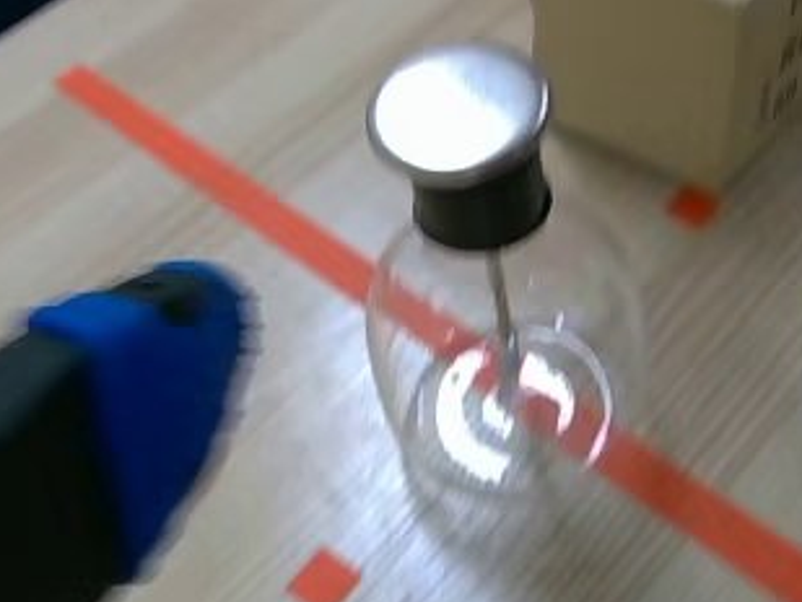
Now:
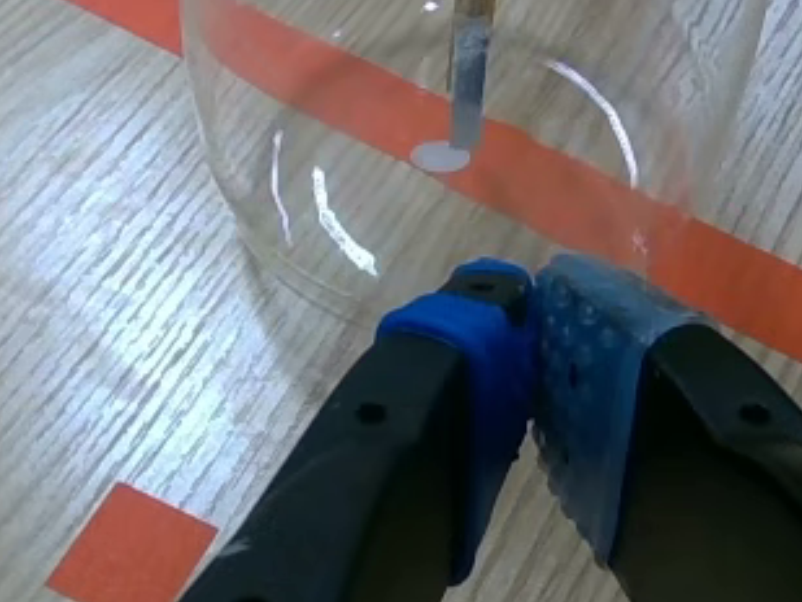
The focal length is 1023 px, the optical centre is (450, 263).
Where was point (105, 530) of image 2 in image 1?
[313, 567]
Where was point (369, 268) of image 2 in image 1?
[460, 454]
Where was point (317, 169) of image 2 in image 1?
[444, 397]
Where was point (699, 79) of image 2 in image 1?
[671, 362]
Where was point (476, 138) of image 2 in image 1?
[531, 388]
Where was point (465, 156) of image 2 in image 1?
[523, 398]
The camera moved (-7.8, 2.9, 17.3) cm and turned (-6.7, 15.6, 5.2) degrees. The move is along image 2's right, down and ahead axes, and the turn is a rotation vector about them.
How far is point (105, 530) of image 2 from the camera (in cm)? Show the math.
Match in image 1: (313, 567)
Lens distortion: small
Corrected for the turn = (313, 567) rotated by (6.7, -15.6, -5.2) degrees = (45, 482)
Parallax in x = 45 − 105 = -60 px
Pixels from centre = 45 − 450 = -405 px
Depth = (focal length × move right − pixels from centre × move ahead) ÷ parallax = (1023 × (-7.8) − (-405) × 17.3) ÷ (-60) = (-7979.4 − (-7006.5)) ÷ (-60) = -972.9 ÷ (-60) = 16.2 cm
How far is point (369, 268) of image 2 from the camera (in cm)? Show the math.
Match in image 1: (460, 454)
Lens distortion: small
Corrected for the turn = (460, 454) rotated by (6.7, -15.6, -5.2) degrees = (190, 347)
Parallax in x = 190 − 369 = -179 px
Pixels from centre = 190 − 450 = -260 px
Depth = (focal length × move right − pixels from centre × move ahead) ÷ parallax = (1023 × (-7.8) − (-260) × 17.3) ÷ (-179) = (-7979.4 − (-4498)) ÷ (-179) = -3481.4 ÷ (-179) = 19.4 cm
